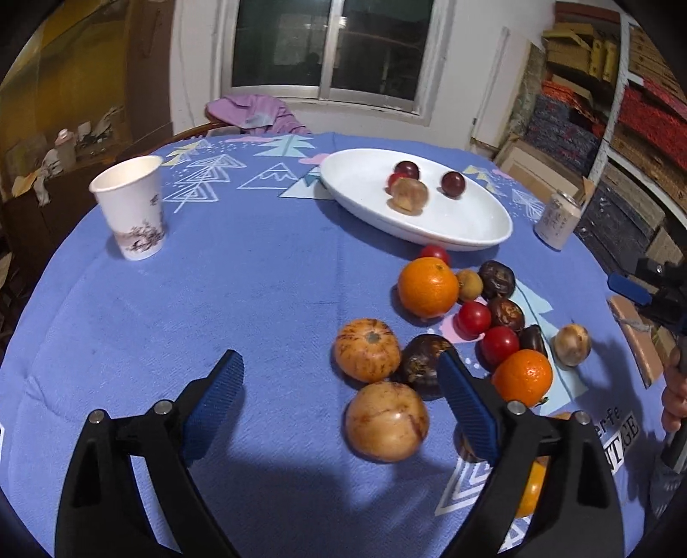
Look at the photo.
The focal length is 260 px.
Check: point 125,302 nearer than 30 cm to camera?
Answer:
yep
Check: point 196,159 nearer than 60 cm to camera?
Answer:
yep
Check: point 274,469 nearer than 30 cm to camera?
Answer:
yep
Check: point 303,390 nearer than 9 cm to camera?
Answer:
nope
Check: point 175,269 nearer than 40 cm to camera?
Answer:
yep
